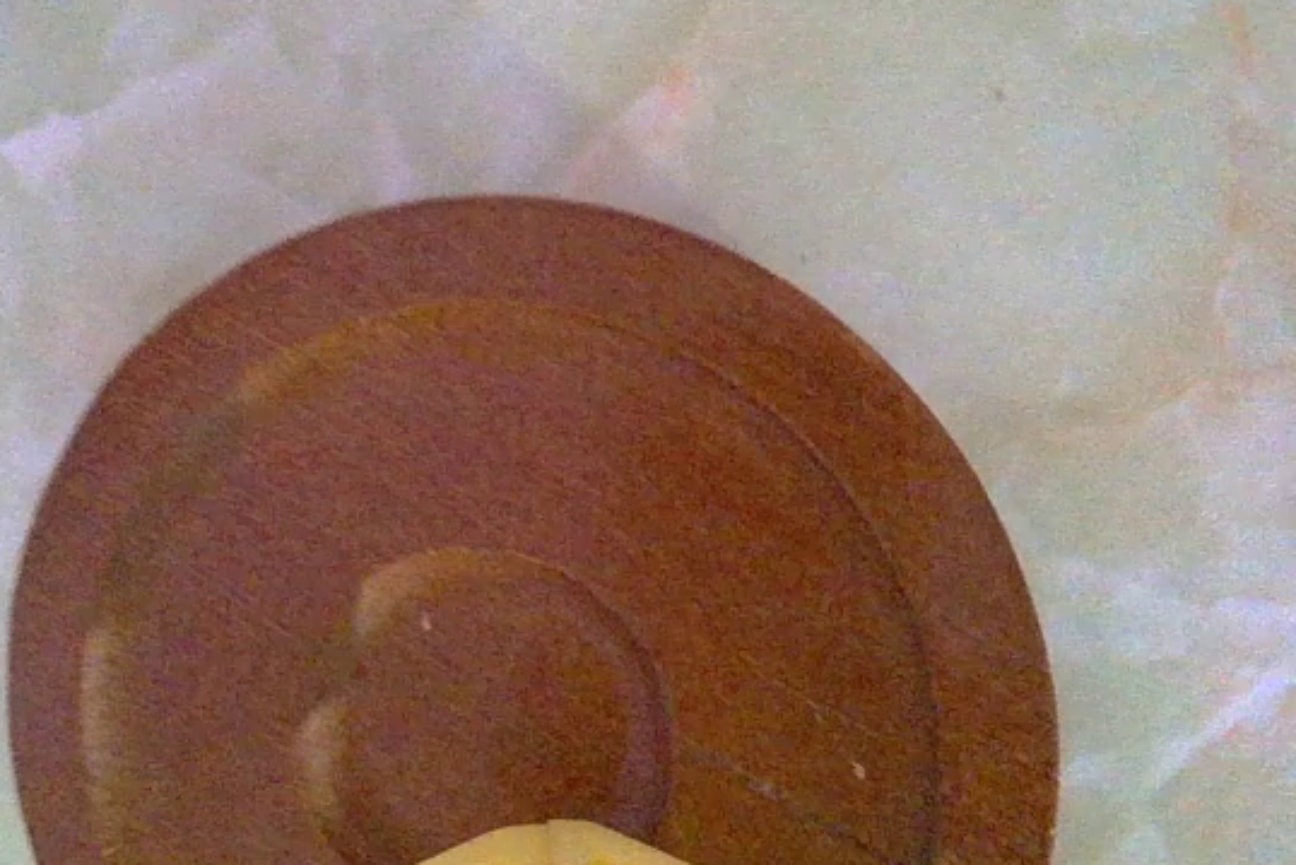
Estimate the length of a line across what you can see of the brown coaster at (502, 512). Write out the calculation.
True size ≈ 10.7 cm
Opposite edges: (14, 621), (1033, 609)
Size in pixels = √((1033 - 14)² + (621 - 609)²) = 1019 px
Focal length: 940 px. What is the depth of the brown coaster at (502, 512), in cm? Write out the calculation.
Depth = focal length · true size / size in pixels = 940 · 10.7 / 1019 = 9.9 cm
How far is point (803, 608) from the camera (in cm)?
9.0
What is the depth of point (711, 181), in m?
0.097
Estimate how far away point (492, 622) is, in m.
0.097
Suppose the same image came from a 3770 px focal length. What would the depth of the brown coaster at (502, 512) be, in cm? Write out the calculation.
Depth = focal length · true size / size in pixels = 3770 · 10.7 / 1019 = 39.6 cm
